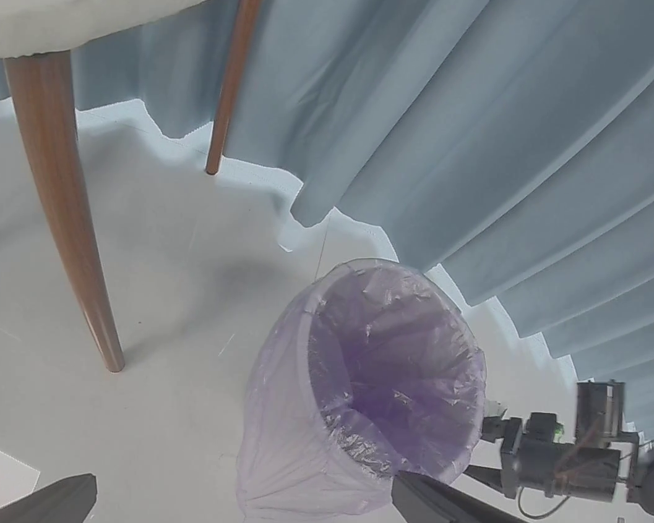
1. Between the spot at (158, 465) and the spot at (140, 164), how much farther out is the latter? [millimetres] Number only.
227
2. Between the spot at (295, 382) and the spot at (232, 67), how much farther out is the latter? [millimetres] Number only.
205
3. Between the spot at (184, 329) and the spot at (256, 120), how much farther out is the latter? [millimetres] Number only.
114
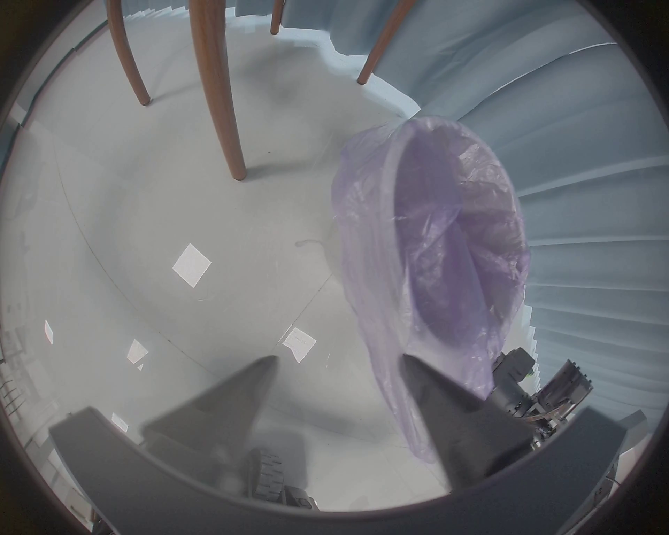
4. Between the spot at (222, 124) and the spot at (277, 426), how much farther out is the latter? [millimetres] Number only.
147
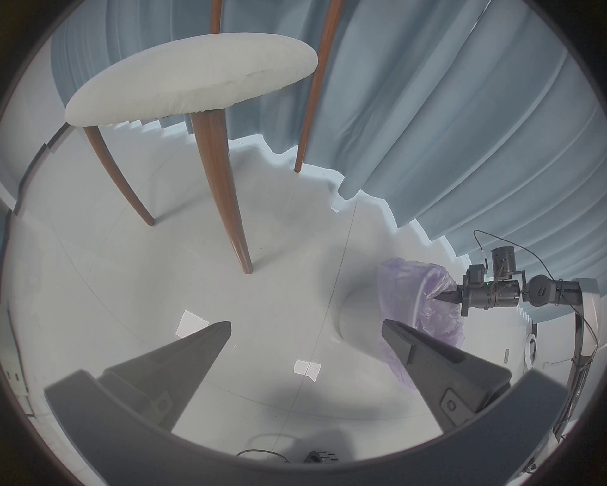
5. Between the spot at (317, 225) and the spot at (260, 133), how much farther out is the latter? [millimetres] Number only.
115
